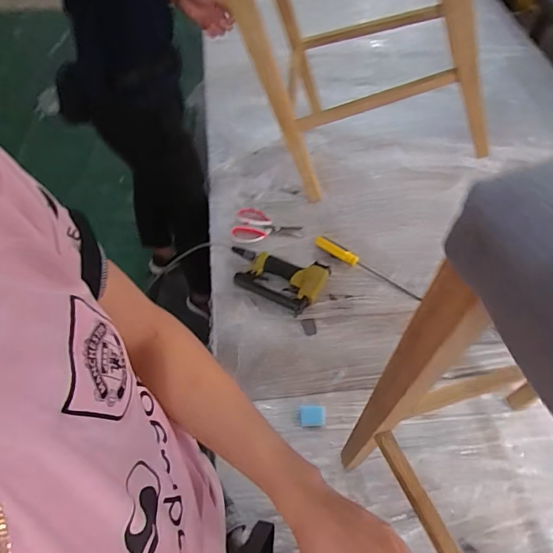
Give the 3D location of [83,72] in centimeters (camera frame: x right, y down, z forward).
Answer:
(-44.8, -47.3, 103.6)

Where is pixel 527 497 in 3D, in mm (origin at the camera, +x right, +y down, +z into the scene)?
(430, 379, 765)

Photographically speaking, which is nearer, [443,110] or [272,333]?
[272,333]

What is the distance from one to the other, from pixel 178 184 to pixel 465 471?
3.395 feet

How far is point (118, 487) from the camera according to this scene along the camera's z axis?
0.281m

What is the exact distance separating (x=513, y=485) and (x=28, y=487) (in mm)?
814

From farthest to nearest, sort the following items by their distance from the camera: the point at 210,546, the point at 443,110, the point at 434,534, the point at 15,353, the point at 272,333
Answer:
1. the point at 443,110
2. the point at 272,333
3. the point at 434,534
4. the point at 210,546
5. the point at 15,353

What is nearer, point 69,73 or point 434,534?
point 434,534

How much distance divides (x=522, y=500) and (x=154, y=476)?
27.62 inches

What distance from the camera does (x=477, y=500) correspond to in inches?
30.57

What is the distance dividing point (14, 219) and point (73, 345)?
0.077 metres

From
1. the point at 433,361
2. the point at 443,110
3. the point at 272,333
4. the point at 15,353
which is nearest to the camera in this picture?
the point at 15,353

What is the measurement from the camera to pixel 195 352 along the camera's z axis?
446 mm

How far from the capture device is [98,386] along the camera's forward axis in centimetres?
27.0

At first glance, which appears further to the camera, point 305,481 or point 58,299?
point 305,481

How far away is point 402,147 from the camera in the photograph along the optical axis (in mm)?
1273

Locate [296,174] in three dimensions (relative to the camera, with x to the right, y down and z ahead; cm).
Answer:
(5.3, -27.6, 120.4)

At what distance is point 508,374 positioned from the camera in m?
0.654

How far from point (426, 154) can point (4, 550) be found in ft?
4.166

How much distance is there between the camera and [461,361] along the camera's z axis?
3.067 ft

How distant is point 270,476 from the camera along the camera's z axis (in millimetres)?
436

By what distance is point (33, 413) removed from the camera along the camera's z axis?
0.738 feet

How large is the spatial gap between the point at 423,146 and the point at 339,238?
405 millimetres
